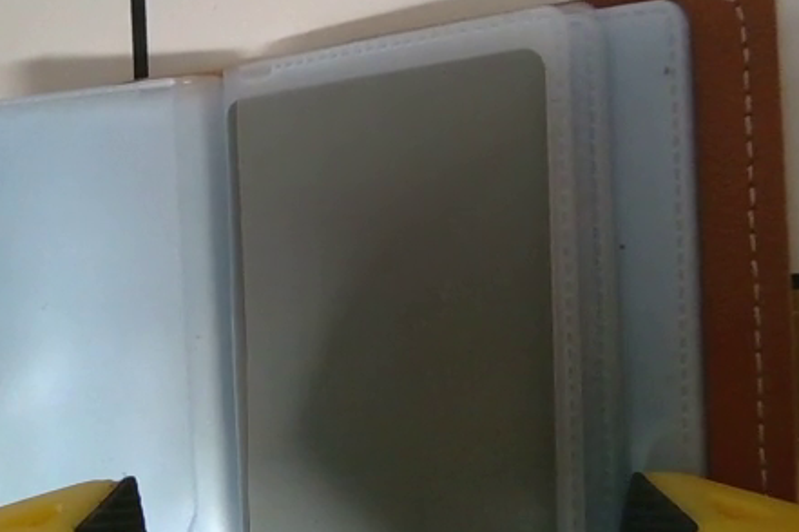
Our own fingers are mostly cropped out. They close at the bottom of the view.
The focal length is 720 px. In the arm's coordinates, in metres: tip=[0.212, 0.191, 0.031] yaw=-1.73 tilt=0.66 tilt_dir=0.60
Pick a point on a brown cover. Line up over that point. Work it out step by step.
Brown cover: pixel (731, 8)
Spot straight below the gripper: (406, 497)
Gap right in the picture ~ 0.041 m
Gap up in the picture ~ 0.064 m
Picture right, in the arm's axes = (cos(yaw), sin(yaw)) = (cos(-1.73), sin(-1.73)) = (-0.159, -0.987)
Picture up, in the arm's axes = (-sin(yaw), cos(yaw)) = (0.987, -0.159)
Move = gap right * picture right + gap up * picture up = 0.041 * (-0.159, -0.987) + 0.064 * (0.987, -0.159) = (0.057, -0.051) m
Goal = tip + move = (0.212, 0.191) + (0.057, -0.051) = (0.269, 0.140) m
Length of the move = sqrt(0.057**2 + (-0.051)**2) = 0.076 m
Lined up to begin with (within 0.02 m)? 0.076 >= 0.02, so no
